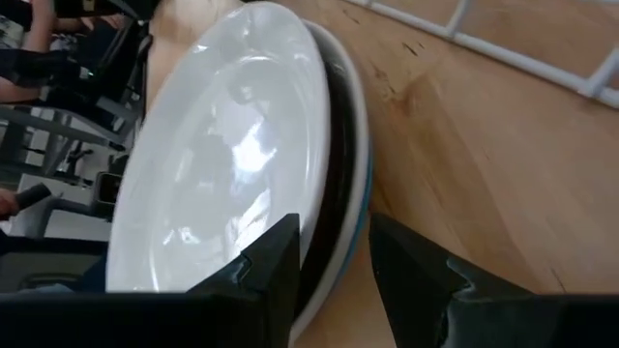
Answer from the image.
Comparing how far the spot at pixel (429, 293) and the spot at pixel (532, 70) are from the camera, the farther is the spot at pixel (532, 70).
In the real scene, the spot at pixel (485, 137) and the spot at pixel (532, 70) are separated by 0.035 m, point to point.
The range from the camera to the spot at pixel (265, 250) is 0.074 m.
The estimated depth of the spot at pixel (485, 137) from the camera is 0.146 m.
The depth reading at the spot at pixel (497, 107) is 0.146 m.
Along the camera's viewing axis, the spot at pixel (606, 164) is 0.115 m out.
